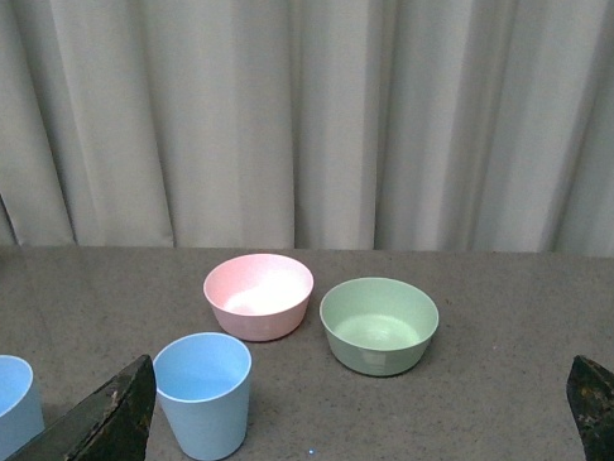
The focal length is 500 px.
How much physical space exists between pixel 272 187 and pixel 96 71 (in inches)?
9.88

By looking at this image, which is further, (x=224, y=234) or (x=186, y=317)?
(x=224, y=234)

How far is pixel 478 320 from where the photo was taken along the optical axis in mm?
573

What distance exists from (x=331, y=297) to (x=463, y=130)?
11.29 inches

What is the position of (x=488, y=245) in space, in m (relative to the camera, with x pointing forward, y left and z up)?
(0.754, -0.273, -0.023)

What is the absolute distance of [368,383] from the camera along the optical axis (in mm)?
482

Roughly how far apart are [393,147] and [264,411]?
39.3 centimetres

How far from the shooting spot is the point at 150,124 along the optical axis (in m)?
0.653

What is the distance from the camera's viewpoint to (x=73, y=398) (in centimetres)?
47.1

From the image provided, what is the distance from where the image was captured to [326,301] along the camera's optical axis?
0.531 m

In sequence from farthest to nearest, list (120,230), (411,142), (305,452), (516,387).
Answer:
(120,230), (411,142), (516,387), (305,452)

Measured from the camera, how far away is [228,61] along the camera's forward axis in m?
0.593

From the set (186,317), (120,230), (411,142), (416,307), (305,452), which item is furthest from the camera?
(120,230)

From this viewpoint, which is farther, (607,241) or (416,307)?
(607,241)

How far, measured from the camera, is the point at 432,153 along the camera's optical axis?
66.8 centimetres

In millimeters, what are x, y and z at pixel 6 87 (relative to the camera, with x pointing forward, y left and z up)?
(609, 359, 171)

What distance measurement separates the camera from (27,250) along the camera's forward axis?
0.726 m

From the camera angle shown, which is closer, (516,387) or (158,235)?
(516,387)

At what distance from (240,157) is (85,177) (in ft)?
0.726

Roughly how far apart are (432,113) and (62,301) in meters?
0.517

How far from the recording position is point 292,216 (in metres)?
0.718

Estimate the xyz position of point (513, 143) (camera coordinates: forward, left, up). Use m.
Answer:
(0.675, -0.276, 0.116)

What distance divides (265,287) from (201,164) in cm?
19.0
